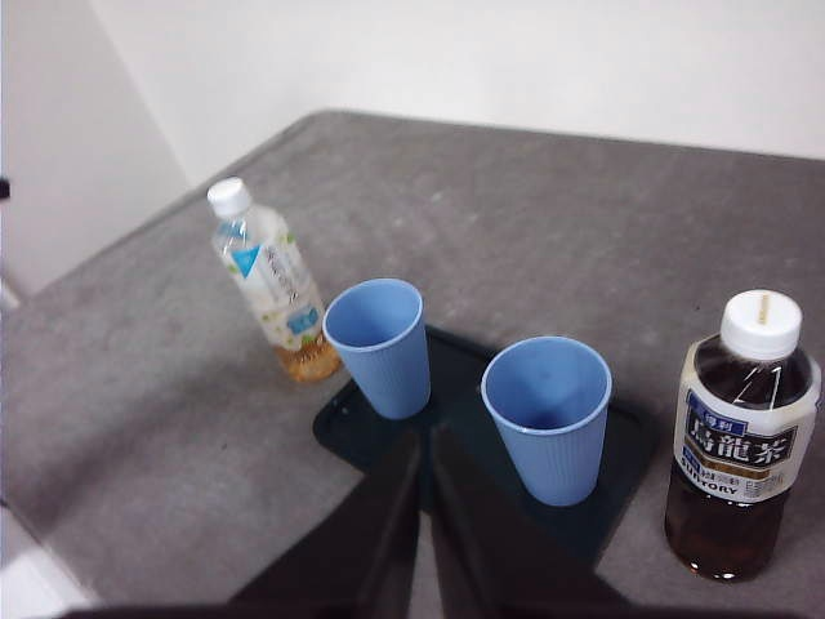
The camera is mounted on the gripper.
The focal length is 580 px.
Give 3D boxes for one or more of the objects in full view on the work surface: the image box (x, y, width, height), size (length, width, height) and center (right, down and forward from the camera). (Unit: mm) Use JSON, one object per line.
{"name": "dark tea bottle", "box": [665, 290, 156, 290], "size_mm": [57, 45, 207], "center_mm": [172, 84, 315]}

